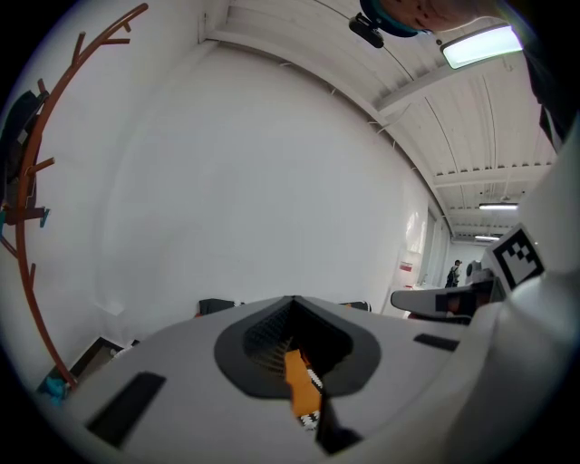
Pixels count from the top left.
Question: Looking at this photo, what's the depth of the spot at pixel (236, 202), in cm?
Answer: 73.6 cm

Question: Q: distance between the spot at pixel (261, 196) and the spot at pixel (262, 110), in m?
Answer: 0.633 m

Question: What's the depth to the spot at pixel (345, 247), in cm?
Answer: 106.3 cm

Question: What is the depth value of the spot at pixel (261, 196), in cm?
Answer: 79.0 cm

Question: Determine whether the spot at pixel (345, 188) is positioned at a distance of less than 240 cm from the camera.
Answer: yes

